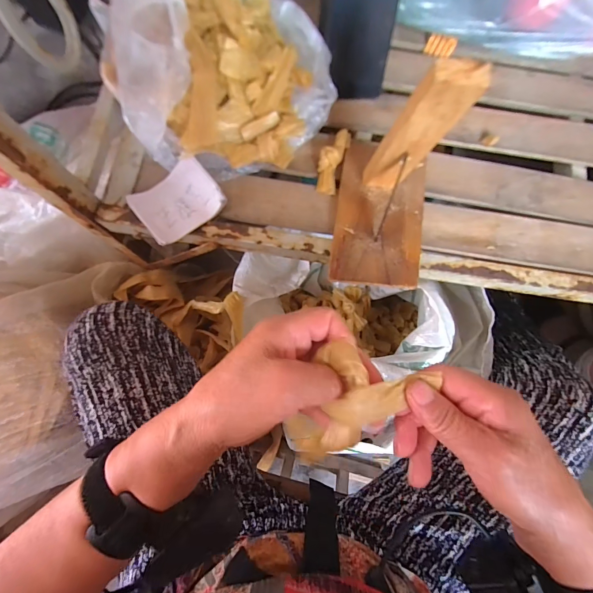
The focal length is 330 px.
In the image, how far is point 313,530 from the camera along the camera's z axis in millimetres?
321

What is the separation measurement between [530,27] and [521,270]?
30.9 centimetres

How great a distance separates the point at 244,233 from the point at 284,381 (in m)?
0.24

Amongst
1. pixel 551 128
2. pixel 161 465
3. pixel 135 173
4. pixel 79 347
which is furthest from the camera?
pixel 551 128

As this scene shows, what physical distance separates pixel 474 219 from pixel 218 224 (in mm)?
315

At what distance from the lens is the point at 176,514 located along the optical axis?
0.725 ft

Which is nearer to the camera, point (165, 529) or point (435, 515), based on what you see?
point (165, 529)

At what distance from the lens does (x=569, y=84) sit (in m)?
0.45

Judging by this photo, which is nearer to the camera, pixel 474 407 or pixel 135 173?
pixel 474 407

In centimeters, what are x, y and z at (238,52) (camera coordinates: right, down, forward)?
(-6.6, -27.8, 37.2)

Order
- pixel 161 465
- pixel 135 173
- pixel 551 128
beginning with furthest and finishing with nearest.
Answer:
pixel 551 128 → pixel 135 173 → pixel 161 465

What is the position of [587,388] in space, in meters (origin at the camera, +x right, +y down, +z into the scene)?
(0.320, 0.101, 0.360)

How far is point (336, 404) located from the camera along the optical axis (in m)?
0.20

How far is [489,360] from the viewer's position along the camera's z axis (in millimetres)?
441

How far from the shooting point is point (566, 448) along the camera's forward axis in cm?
33.8

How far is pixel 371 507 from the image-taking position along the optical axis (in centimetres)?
37.6

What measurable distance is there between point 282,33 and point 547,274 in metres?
0.44

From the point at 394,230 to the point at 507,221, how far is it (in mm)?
145

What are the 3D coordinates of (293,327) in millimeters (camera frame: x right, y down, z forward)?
(-2, 19, 207)

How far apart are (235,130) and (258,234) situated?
0.12 metres

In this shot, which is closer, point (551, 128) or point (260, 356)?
point (260, 356)

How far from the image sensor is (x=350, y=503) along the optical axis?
0.39m

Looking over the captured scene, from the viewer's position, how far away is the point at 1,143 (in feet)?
0.85
